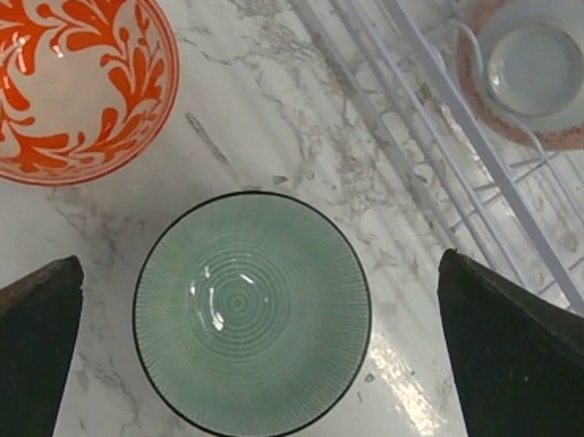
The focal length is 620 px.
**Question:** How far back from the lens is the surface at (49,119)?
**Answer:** 314 mm

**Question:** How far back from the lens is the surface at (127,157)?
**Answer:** 279 mm

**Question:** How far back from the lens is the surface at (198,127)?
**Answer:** 350 mm

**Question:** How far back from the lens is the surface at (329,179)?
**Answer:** 368 mm

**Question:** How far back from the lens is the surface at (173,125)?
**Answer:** 346 mm

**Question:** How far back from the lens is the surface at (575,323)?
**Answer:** 102 mm

